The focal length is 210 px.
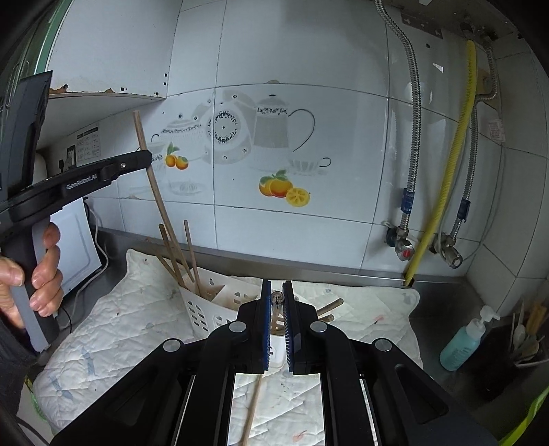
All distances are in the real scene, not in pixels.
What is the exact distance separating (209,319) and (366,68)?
525mm

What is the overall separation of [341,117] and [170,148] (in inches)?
14.30

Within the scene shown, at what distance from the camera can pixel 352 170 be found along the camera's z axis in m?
0.361

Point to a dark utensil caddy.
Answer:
[525, 339]

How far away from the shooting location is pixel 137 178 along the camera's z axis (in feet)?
1.486

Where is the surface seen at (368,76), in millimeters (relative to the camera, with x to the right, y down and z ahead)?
(172, -285, 277)

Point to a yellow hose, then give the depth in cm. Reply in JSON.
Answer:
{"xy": [446, 178], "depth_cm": 27.5}

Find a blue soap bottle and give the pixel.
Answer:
(463, 339)

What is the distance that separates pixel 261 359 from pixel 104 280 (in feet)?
2.265

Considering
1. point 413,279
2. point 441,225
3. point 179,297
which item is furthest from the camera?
point 179,297

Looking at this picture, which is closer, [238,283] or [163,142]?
[238,283]

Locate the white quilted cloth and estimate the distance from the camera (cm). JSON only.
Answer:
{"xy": [360, 308], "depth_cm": 43.4}

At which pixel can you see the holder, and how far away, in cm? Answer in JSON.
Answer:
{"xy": [205, 308], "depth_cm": 30.7}

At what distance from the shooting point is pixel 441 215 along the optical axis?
32.3 centimetres

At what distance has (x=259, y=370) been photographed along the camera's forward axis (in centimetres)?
6.9

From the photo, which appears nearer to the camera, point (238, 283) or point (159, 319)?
point (238, 283)

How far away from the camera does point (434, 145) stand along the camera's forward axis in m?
0.298

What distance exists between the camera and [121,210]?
51.1 cm

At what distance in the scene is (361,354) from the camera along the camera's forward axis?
0.218 feet

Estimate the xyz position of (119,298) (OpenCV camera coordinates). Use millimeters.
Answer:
(-411, 172, 433)

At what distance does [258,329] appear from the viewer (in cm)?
8.2

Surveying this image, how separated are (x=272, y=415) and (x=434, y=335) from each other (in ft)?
1.393
